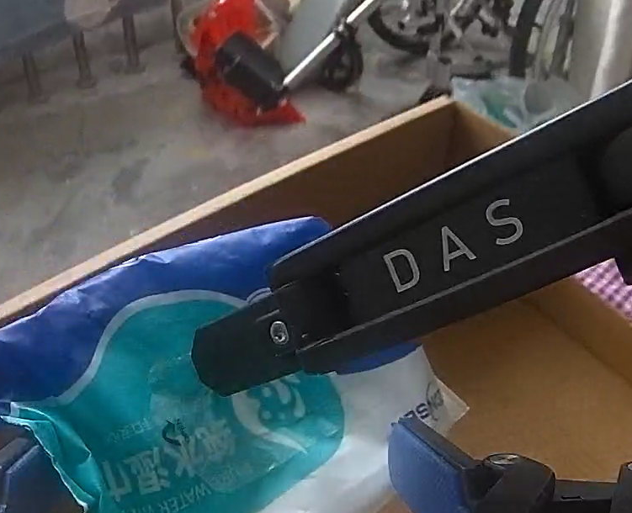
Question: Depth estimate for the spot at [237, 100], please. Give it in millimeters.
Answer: 1360 mm from the camera.

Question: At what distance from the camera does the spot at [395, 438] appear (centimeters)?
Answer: 12.9 cm, roughly.

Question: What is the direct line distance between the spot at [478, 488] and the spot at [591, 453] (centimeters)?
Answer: Estimated: 25.5 cm.

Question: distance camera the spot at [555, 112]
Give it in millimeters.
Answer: Approximately 1199 mm.

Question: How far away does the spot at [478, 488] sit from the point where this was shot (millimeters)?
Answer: The depth is 100 mm.

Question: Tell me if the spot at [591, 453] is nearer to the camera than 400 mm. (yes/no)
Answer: yes

